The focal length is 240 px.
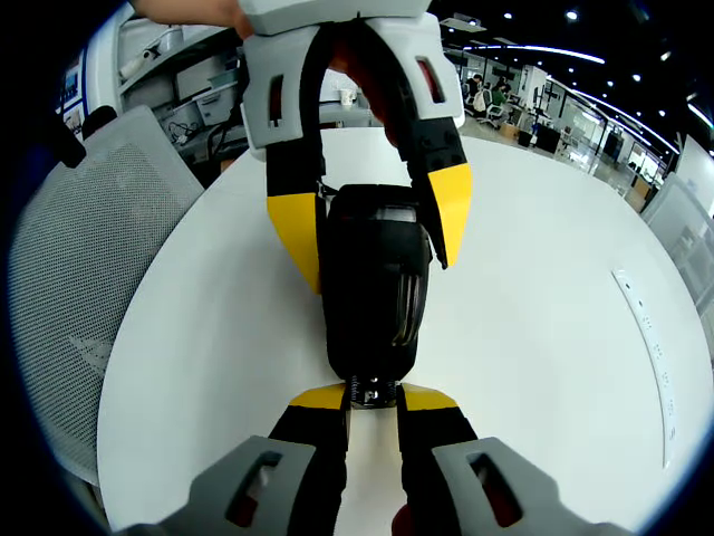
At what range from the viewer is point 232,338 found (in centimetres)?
14.0

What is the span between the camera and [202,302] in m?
0.159

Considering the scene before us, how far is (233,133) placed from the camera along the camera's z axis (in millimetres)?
823

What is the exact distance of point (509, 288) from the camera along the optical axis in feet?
0.559

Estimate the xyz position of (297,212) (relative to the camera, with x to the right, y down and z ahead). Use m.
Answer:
(-0.028, -0.025, 0.092)

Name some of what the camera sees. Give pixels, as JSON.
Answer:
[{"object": "grey mesh chair", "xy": [78, 314]}]

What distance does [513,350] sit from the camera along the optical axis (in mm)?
135

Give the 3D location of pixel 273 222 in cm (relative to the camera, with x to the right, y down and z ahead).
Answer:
(-3.9, -2.1, 9.4)

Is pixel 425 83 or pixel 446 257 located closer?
pixel 425 83

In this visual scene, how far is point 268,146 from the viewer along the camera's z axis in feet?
0.272

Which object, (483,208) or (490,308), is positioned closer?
(490,308)

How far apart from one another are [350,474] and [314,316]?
0.337 ft

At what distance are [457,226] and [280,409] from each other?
13.5 cm

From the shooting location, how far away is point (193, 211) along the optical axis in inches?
9.94

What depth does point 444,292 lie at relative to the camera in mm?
169

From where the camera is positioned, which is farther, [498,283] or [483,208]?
[483,208]

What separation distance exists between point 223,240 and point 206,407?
161 millimetres

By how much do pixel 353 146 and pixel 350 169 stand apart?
3.98 inches
